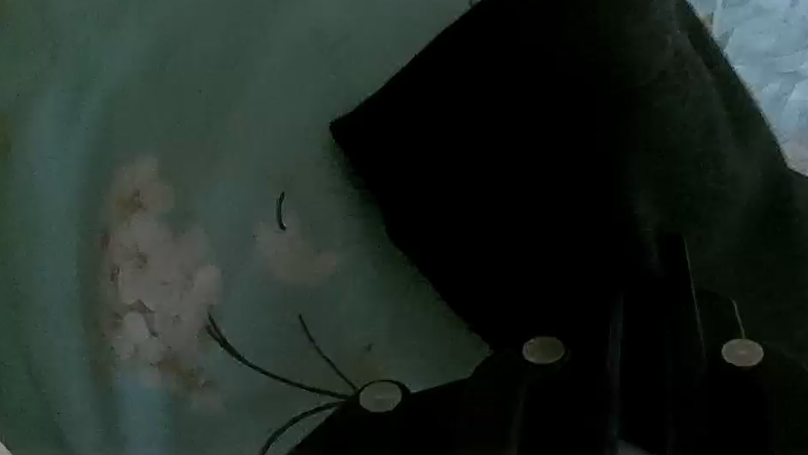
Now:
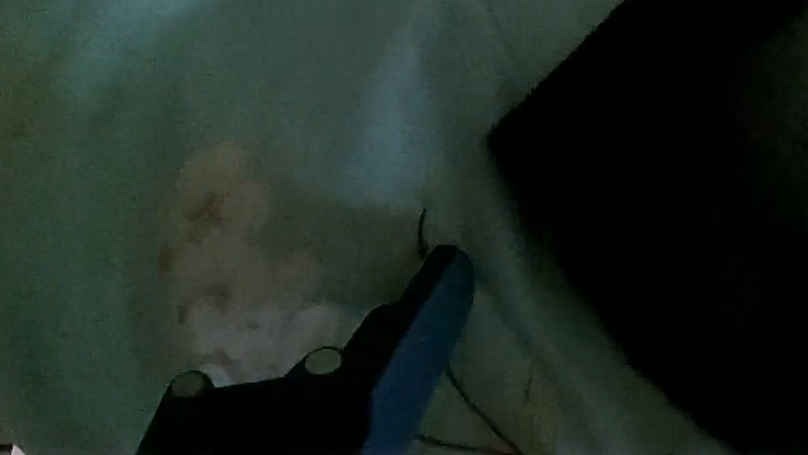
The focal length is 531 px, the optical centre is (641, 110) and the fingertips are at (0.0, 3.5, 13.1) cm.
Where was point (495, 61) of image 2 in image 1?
[334, 92]
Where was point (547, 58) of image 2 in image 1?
[373, 88]
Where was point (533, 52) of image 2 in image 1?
[364, 82]
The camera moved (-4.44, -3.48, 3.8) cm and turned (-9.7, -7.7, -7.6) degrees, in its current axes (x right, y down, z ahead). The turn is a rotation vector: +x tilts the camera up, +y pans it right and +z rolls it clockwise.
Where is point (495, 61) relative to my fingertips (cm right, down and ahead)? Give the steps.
In image 1: (334, 92)
Lens distortion: too large to triangulate
Depth ≈ 13.6 cm
Right of the camera = (x - centre x) * depth / focal length = (495 - 641) * 13.6 / 531 = -3.7 cm
Down from the camera = (y - centre y) * depth / focal length = (61 - 110) * 13.6 / 531 = -1.3 cm
Offset = (right, down, depth) - fingertips = (-3.7, -1.3, 13.6) - (0.0, 3.5, 13.1) = (-3.7, -4.8, 0.5) cm
Between the fingers? no
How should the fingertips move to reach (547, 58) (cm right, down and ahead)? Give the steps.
In image 1: (373, 88)
Lens distortion: large, but it mostly cancels out here
Corrected for the turn = (373, 88) rotated by (9.7, 7.7, 7.6) degrees = (462, -30)
Disparity in y = -30 - 58 = -88 px
Pixels from centre = -30 - 110 = -140 px
Depth = (focal length * move down - pixels from centre * move ahead) / disparity = (531 * (-3.48) - (-140) * 3.8) / (-88) = (-1847.88 - (-532)) / (-88) = -1315.88 / (-88) = 15.0 cm
Right of the camera = (x - centre x) * depth / focal length = (547 - 641) * 15.0 / 531 = -2.7 cm
Down from the camera = (y - centre y) * depth / focal length = (58 - 110) * 15.0 / 531 = -1.5 cm
Offset = (right, down, depth) - fingertips = (-2.7, -1.5, 15.0) - (0.0, 3.5, 13.1) = (-2.7, -5.0, 1.9) cm
Between the fingers? no
